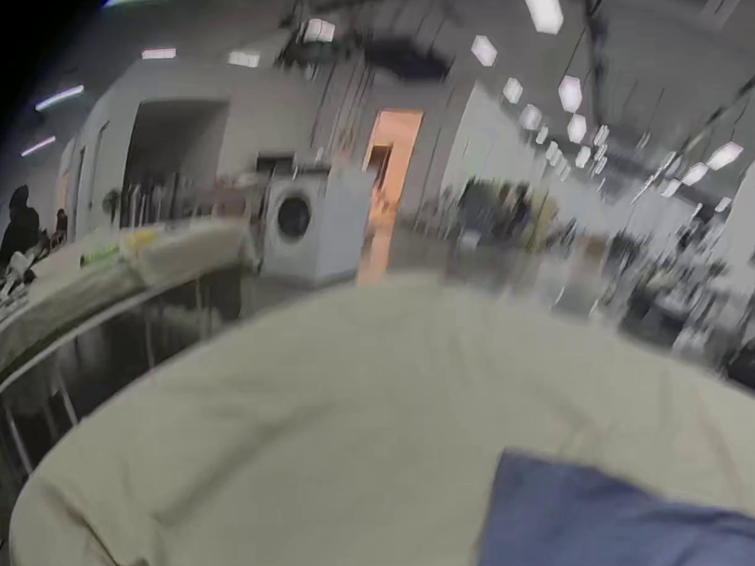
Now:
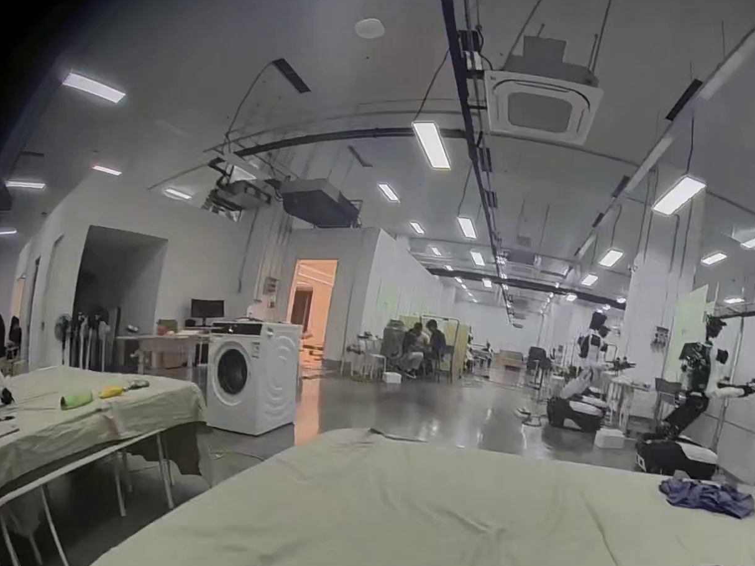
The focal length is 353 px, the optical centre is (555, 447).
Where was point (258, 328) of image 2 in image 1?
[325, 173]
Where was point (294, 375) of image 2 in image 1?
[362, 223]
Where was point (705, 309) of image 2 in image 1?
out of view
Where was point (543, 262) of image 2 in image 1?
[647, 147]
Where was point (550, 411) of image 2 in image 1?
[632, 301]
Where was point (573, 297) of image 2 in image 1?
[673, 189]
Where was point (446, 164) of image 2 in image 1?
[556, 24]
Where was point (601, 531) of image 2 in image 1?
[717, 453]
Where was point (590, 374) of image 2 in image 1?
[681, 274]
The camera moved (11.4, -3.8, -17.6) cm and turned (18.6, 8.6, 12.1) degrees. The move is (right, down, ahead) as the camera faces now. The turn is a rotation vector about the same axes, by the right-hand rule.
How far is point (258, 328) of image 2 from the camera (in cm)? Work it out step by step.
Match in image 1: (325, 173)
Lens distortion: too large to triangulate
Depth ≈ 179.1 cm
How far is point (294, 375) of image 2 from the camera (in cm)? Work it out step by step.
Match in image 1: (362, 223)
Lens distortion: too large to triangulate
Depth ≈ 236.7 cm
